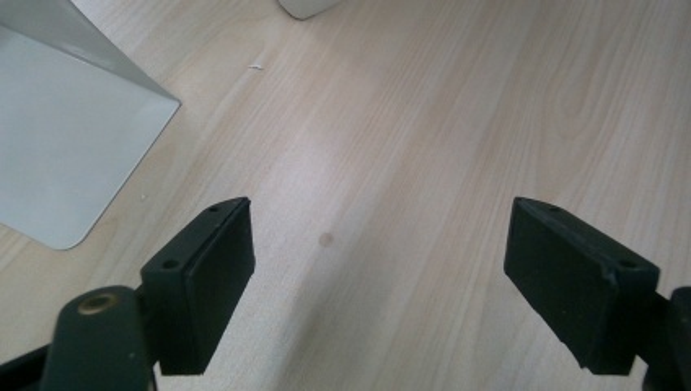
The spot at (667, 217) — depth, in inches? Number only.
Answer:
6.3
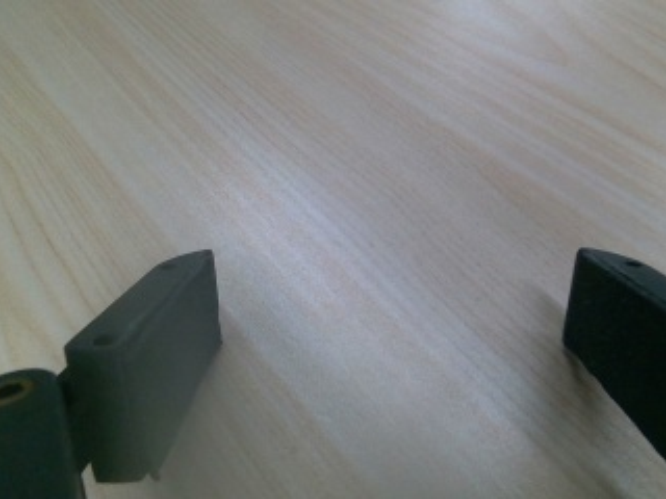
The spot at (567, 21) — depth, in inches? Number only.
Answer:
6.2
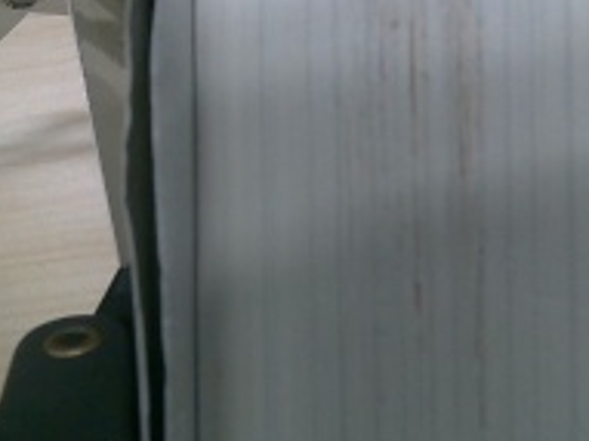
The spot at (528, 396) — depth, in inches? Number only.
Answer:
2.4
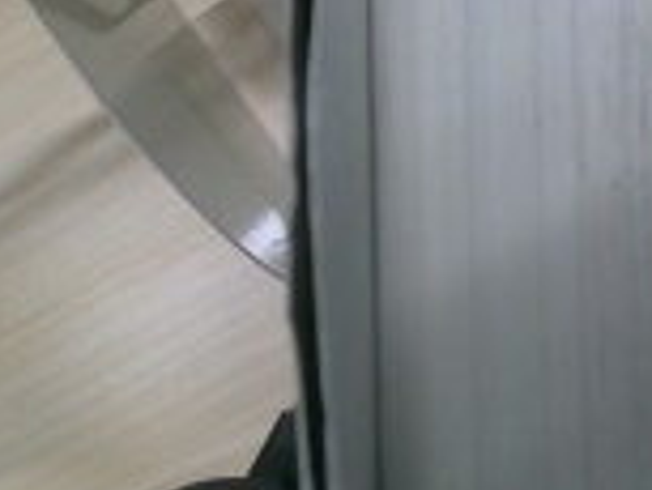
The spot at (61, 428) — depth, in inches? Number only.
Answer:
11.7
